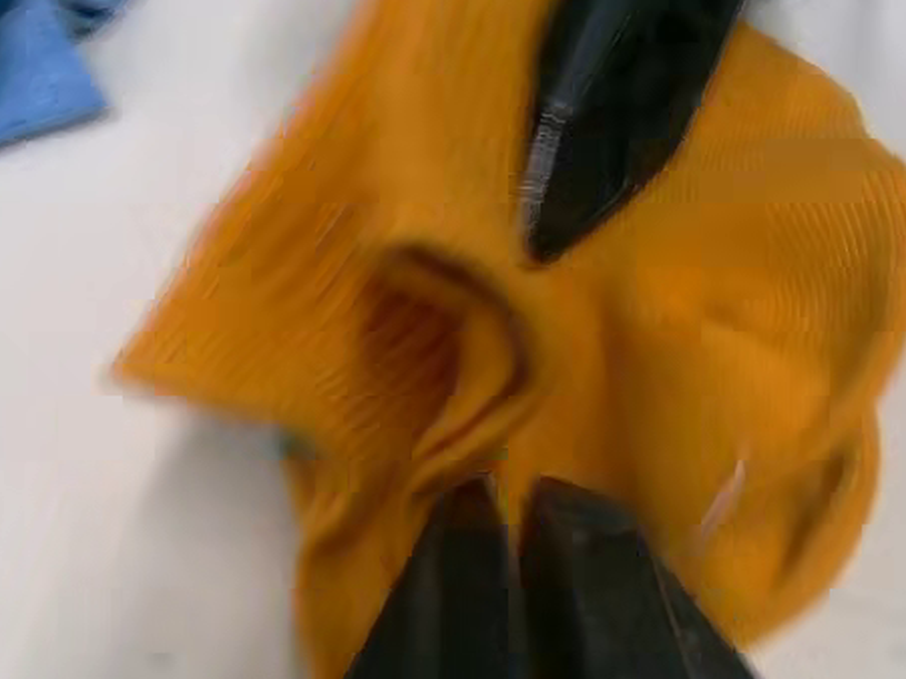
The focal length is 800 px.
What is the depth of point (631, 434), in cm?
10.1
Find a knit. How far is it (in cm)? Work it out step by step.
Pixel: (692, 368)
Endpoints: (242, 180), (838, 568)
Span in pixels = √((838 - 242)² + (568 - 180)²) = 711 px
Actual span ≈ 8.9 cm
Depth = focal length · actual span / span in pixels = 800 · 8.9 / 711 = 10.0 cm
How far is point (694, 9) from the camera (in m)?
0.12
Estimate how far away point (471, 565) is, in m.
0.07
